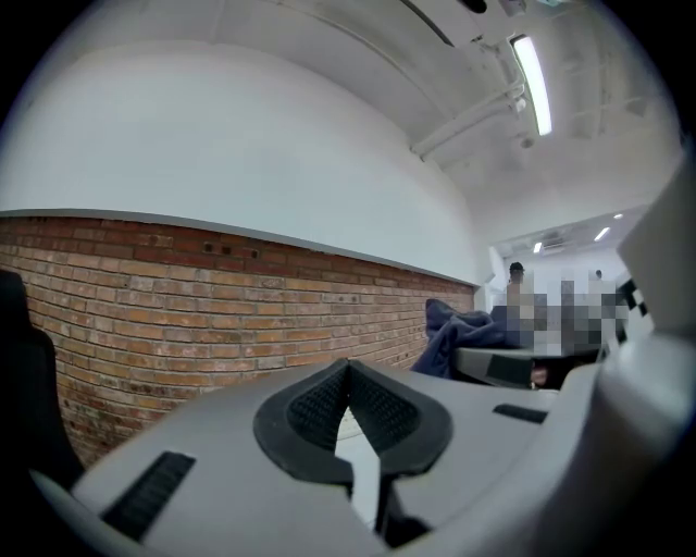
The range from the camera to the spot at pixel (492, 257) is 229.5cm.
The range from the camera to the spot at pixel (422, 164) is 154.8cm.
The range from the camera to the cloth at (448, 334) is 12.9cm.
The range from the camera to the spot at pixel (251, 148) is 54.4cm.
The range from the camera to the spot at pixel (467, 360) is 11.0cm.
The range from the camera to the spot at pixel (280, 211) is 60.0cm.
